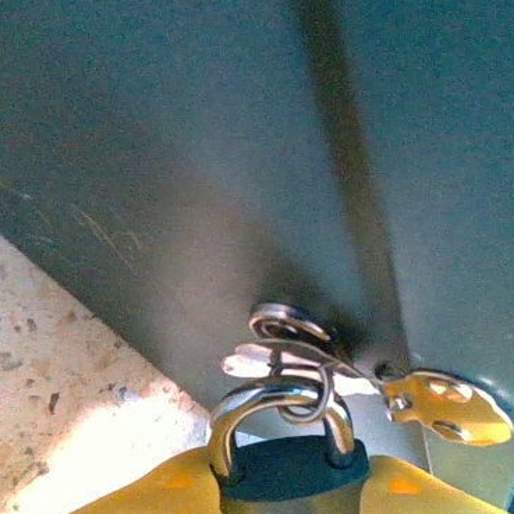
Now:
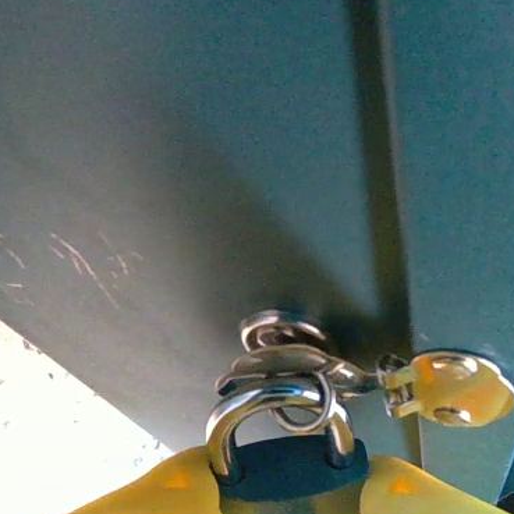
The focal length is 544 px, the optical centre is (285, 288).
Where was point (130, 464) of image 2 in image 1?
hidden
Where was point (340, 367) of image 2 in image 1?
moved
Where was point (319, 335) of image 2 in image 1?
moved
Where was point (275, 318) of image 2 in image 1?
moved
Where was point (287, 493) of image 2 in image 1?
on the gripper
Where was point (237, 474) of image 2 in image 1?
on the gripper
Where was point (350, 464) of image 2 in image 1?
on the gripper
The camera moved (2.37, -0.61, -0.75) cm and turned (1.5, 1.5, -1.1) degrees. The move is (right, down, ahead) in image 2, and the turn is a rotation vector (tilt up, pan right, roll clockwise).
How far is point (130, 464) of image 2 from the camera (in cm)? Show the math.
Match in image 1: hidden, so can't triangulate
Estimated depth ≈ 15.9 cm
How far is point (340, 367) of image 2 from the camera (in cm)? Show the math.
Match in image 1: it moved, so can't triangulate
Estimated depth ≈ 7.7 cm
